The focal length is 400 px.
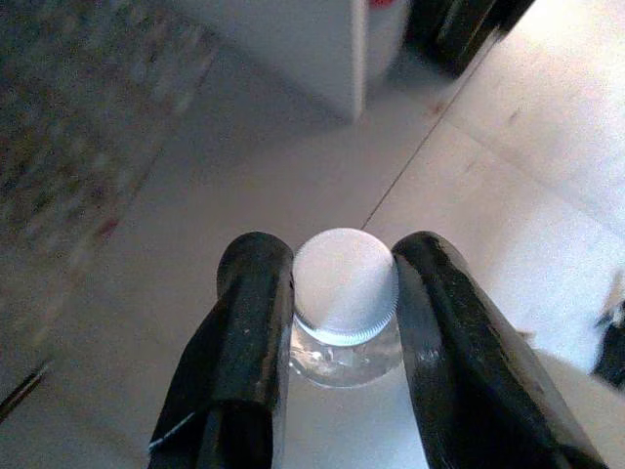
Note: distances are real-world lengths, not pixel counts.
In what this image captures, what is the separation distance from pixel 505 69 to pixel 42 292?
0.912 metres

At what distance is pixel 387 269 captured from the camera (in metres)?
0.099

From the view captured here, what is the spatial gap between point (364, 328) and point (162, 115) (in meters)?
0.705

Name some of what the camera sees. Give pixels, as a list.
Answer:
- patterned mat [68,128]

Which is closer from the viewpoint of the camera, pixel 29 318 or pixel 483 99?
pixel 483 99

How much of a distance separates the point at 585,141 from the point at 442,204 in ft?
0.772

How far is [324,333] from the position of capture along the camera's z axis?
0.094m

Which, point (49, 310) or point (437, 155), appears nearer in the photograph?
point (437, 155)

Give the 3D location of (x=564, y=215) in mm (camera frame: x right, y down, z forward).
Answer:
(387, -29, 618)

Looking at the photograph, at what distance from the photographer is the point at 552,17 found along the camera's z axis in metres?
0.621

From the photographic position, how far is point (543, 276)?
24.41 inches

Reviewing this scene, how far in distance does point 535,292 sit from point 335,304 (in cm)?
62.9

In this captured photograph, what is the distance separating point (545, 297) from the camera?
0.618 metres

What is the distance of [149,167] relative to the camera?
2.327 ft

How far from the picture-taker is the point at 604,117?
612 mm

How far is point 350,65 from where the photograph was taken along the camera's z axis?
391 millimetres

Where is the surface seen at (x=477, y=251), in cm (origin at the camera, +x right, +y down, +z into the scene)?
(25.6, 2.8, 63.4)
